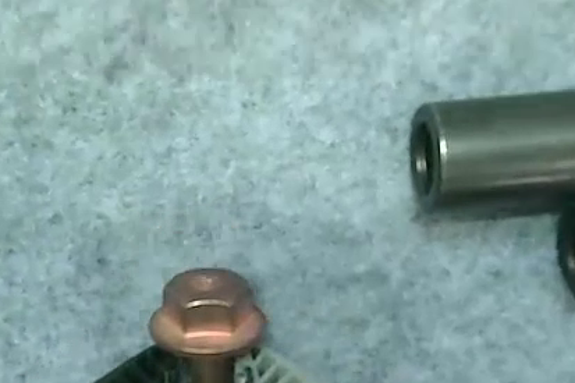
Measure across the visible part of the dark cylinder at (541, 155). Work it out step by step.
Real size ~ 1.8 cm
Endpoints: (536, 94), (546, 208)
Apparent size = sqrt((546 - 536)**2 + (208 - 94)**2) = 114 px
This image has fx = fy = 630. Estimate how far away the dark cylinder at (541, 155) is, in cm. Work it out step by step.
Depth = focal length * real size / apparent size = 630 * 1.8 / 114 = 9.9 cm
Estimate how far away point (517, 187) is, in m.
0.095
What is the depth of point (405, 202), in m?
0.112
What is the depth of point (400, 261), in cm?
11.6
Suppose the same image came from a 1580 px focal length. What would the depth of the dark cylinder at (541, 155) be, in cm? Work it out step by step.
Depth = focal length * real size / apparent size = 1580 * 1.8 / 114 = 24.9 cm
